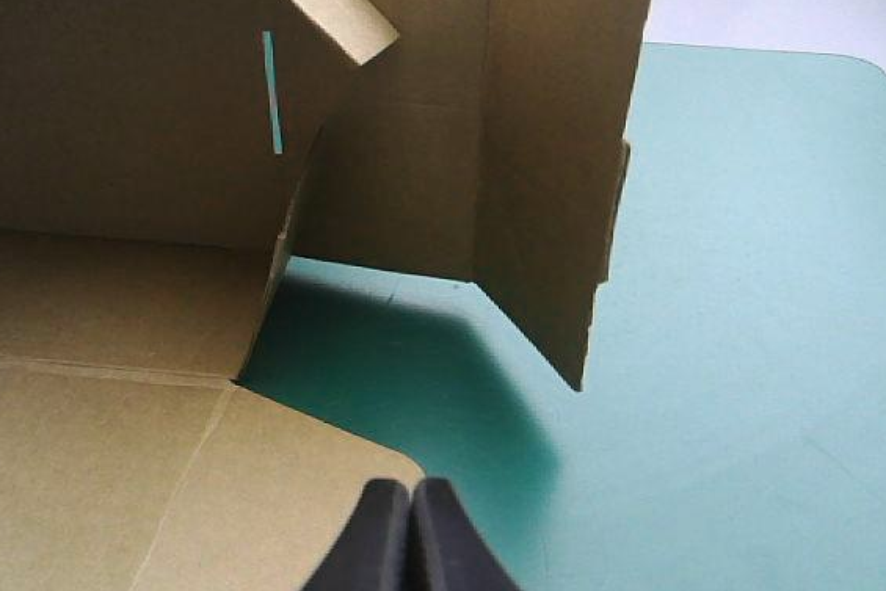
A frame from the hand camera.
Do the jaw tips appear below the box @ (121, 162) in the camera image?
Yes
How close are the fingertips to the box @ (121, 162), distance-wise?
About 32.1 cm
